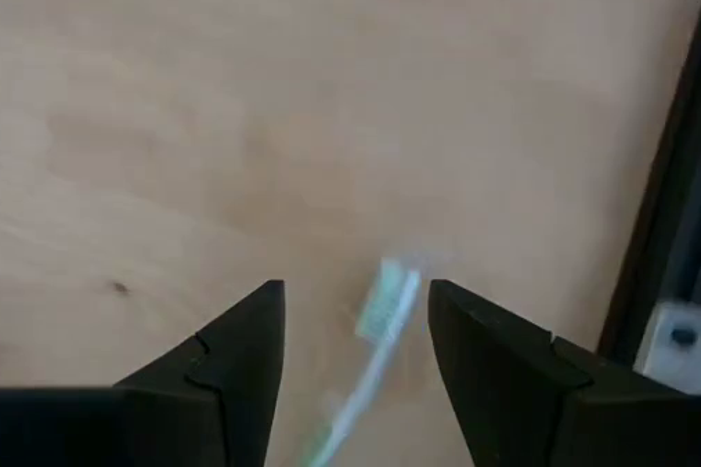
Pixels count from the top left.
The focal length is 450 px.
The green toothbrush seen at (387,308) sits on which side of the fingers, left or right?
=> right
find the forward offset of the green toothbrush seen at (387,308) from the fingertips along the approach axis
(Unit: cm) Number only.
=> 5.9
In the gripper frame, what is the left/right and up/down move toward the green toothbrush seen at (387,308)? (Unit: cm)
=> 1.9 to the right / 4.0 down
